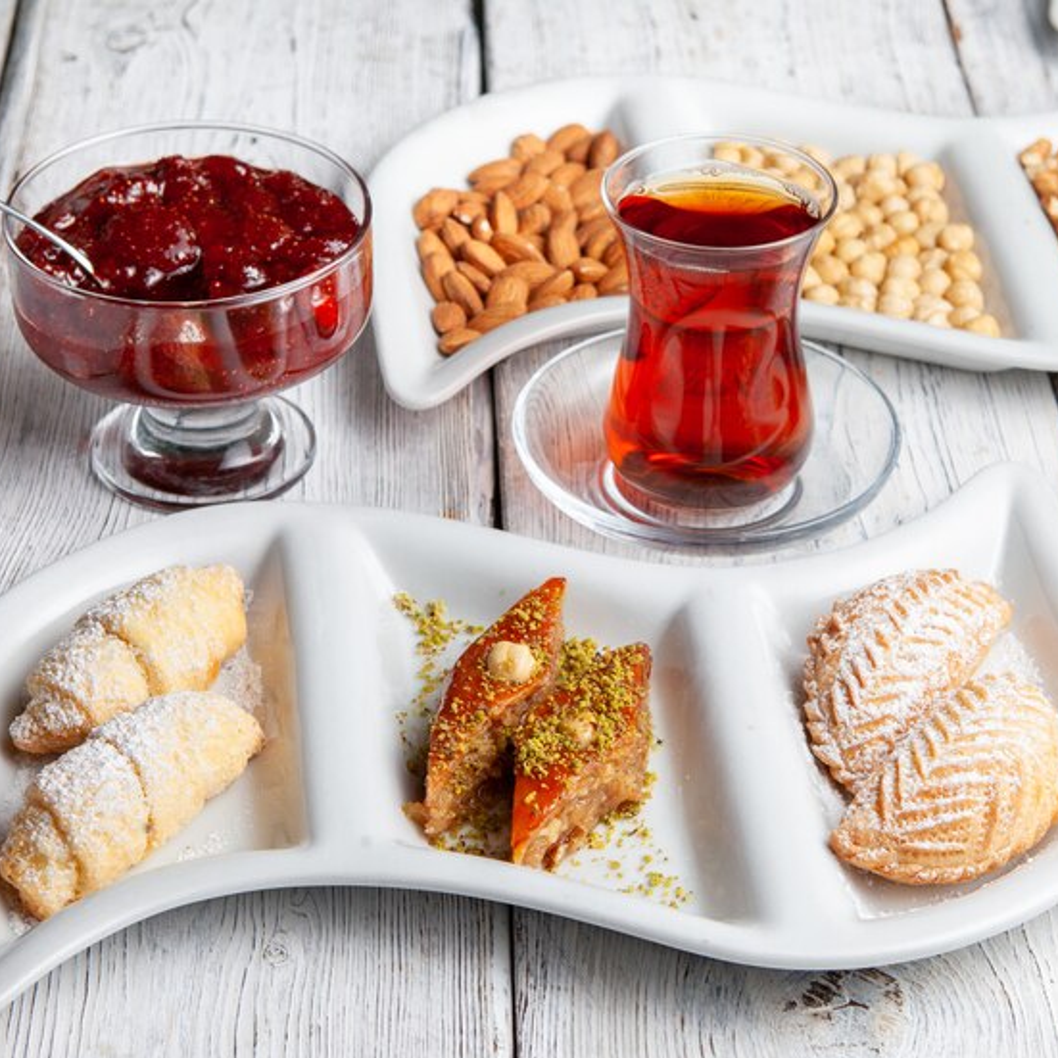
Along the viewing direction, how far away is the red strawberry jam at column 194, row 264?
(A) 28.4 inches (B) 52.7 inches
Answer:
A
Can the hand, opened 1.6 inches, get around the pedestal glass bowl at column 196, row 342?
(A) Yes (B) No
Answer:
B
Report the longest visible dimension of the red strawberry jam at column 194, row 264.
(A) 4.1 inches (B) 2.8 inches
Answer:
A
